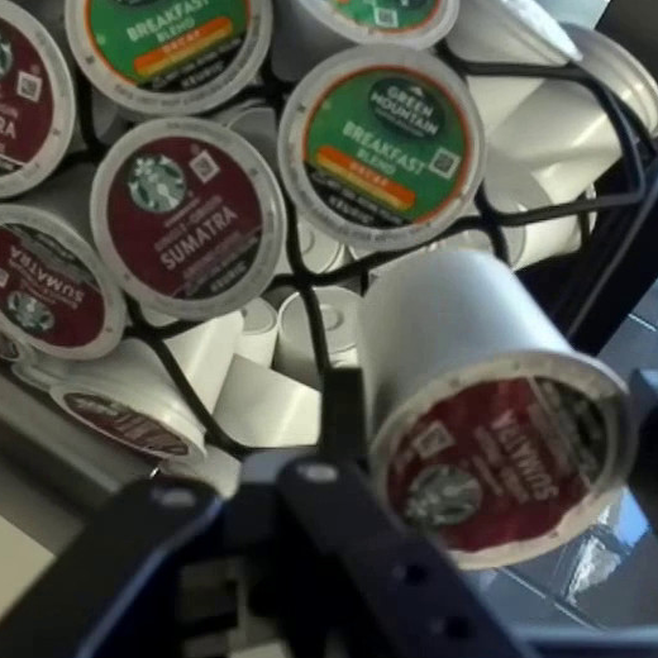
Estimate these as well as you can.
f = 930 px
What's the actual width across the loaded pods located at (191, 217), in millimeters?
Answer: 48mm wide.
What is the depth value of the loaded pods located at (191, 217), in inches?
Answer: About 8.9in from the camera.
